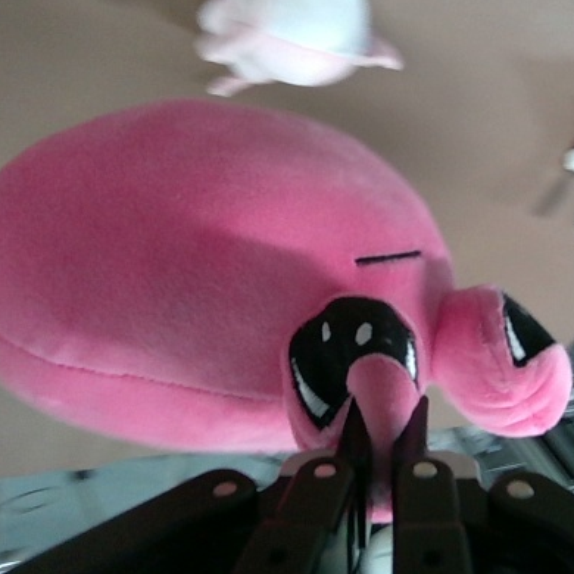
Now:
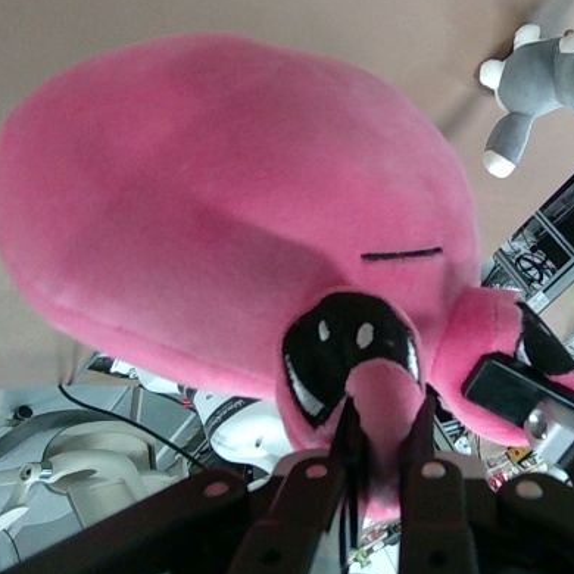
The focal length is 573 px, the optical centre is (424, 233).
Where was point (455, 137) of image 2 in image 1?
[550, 216]
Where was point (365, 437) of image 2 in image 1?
on the gripper
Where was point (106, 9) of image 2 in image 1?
hidden
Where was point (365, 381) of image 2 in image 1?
moved
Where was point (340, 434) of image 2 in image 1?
on the gripper
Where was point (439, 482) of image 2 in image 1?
on the gripper
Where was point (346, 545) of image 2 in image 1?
on the gripper
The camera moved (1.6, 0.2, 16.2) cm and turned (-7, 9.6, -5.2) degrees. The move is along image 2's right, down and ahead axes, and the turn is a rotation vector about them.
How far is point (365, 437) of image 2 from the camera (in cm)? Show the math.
In image 1: it moves with the camera, so can't triangulate
Depth ≈ 14.1 cm
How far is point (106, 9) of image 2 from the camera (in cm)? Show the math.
In image 1: hidden, so can't triangulate
Depth ≈ 48.0 cm
